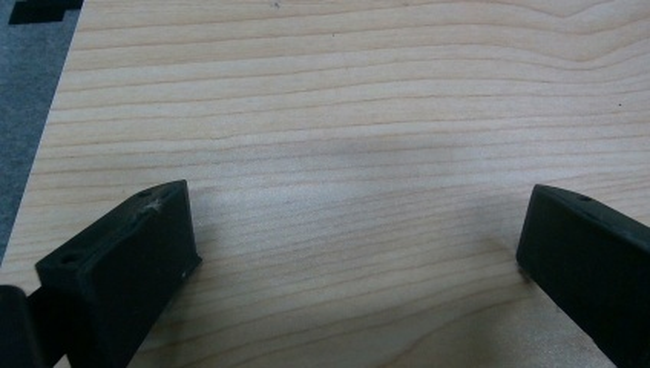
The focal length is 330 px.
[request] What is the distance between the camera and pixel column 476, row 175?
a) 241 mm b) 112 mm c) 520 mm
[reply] b
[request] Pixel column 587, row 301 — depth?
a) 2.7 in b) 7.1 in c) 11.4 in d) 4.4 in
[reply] a
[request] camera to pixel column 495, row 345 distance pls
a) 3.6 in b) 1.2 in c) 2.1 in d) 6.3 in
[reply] a
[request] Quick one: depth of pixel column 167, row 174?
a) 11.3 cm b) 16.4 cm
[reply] a
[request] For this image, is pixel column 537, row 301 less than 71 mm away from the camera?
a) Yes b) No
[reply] b
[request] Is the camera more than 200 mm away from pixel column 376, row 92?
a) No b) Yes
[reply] a
